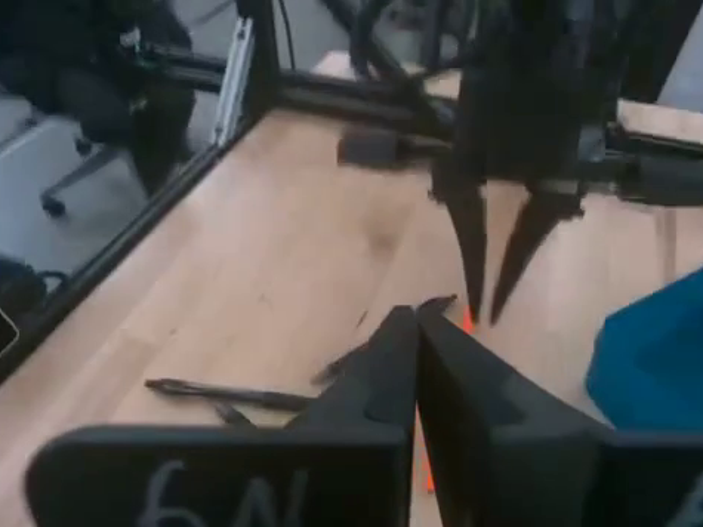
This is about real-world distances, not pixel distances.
<question>What's the as-the-crow-flies distance from point (557, 419) to point (156, 391)?</question>
<answer>approx. 0.348 metres</answer>
<question>What's the as-the-crow-flies distance from point (102, 101) to point (609, 339)?</question>
<answer>approx. 1.436 metres</answer>
<question>What's the as-the-crow-flies distance from point (462, 271) to point (446, 259)?</question>
<answer>approx. 0.020 metres</answer>
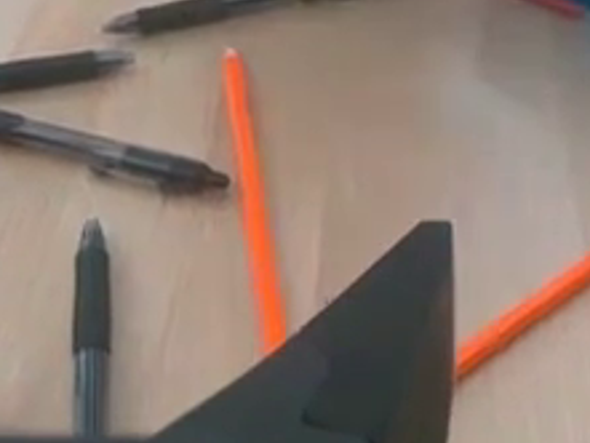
<question>What's the as-the-crow-flies distance from point (286, 366) to point (460, 172)?</question>
<answer>approx. 0.267 metres</answer>
<question>What's the as-the-crow-flies distance from point (391, 324) to point (415, 78)?</question>
<answer>approx. 0.298 metres</answer>
<question>What's the as-the-crow-flies distance from point (105, 246) to point (100, 374)?</question>
<answer>approx. 0.051 metres</answer>
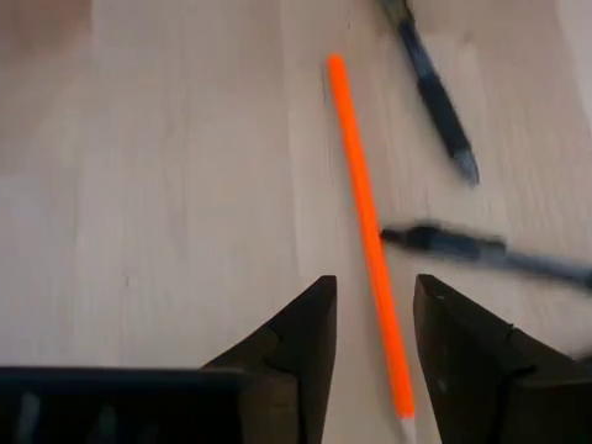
<question>What's the as-the-crow-flies distance from point (479, 426) to point (424, 264)?</question>
<answer>approx. 0.104 metres</answer>
<question>What's the as-the-crow-flies distance from point (157, 306) to point (572, 52)?</question>
<answer>approx. 0.227 metres</answer>
<question>What's the as-the-crow-flies distance from point (59, 31) to point (566, 329)?</question>
<answer>approx. 0.269 metres</answer>
